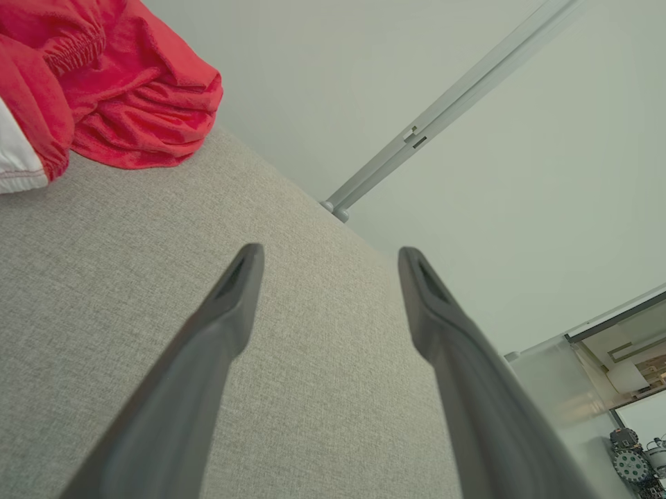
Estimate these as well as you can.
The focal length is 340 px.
range the surface at (x=41, y=380) to the garment @ (x=35, y=83) ... 0.142m
the surface at (x=497, y=180) vs the garment @ (x=35, y=83) closest ... the garment @ (x=35, y=83)
measured depth of the surface at (x=661, y=280) ... 1.025m
the surface at (x=39, y=234) z distance from camera ... 0.171m
camera-to-surface at (x=41, y=380) distance ... 0.142m
d_depth(the surface at (x=157, y=286), the surface at (x=59, y=475)) ... 0.073m
the surface at (x=226, y=52) distance from lens ... 0.583m
